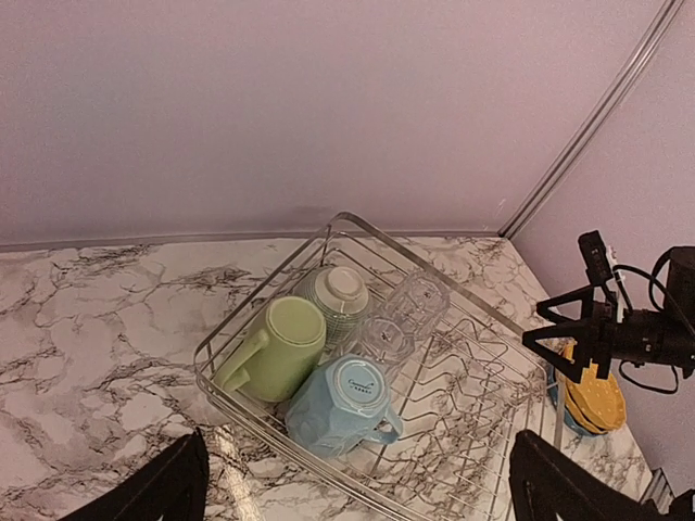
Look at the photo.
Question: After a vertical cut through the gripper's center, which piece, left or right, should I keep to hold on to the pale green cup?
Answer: left

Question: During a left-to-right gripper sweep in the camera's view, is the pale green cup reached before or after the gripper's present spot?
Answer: before

